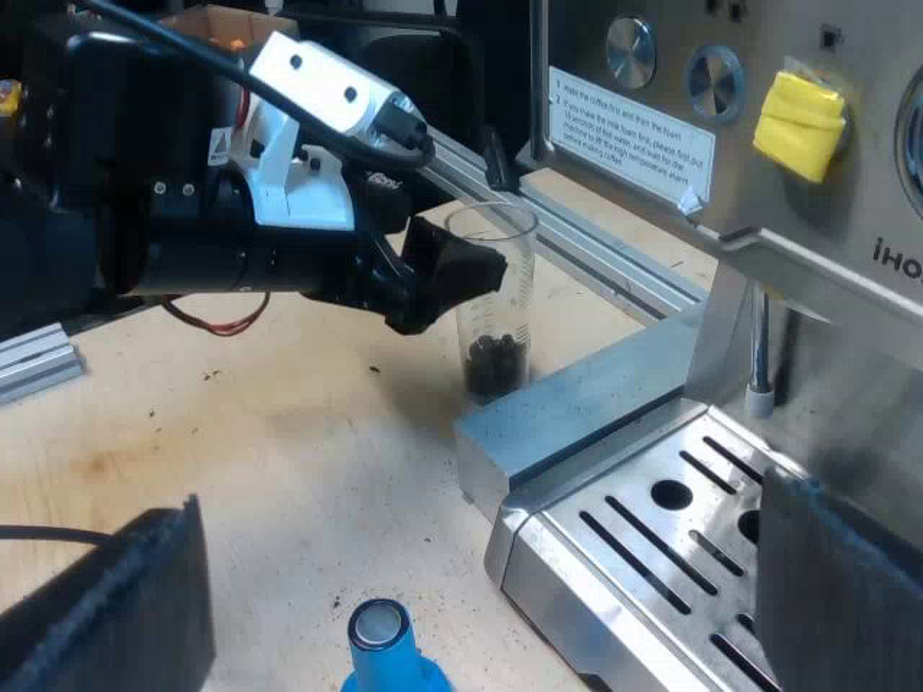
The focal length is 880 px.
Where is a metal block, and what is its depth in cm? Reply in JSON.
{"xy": [576, 411], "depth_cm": 45.9}
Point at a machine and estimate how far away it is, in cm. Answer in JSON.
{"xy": [694, 144], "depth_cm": 24.0}
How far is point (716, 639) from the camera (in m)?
0.344
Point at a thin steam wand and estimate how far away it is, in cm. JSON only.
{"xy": [759, 339], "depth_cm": 39.4}
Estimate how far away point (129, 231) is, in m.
0.345
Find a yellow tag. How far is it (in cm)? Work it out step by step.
Location: (801, 117)
Endpoints: (761, 111), (840, 142)
Size in the image = √((840 - 761)² + (142 - 111)²) = 85 px
True size ≈ 2.0 cm
Distance from the camera = focal length · true size / size in the image = 880 · 2.0 / 85 = 20.7 cm
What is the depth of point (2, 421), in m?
0.555
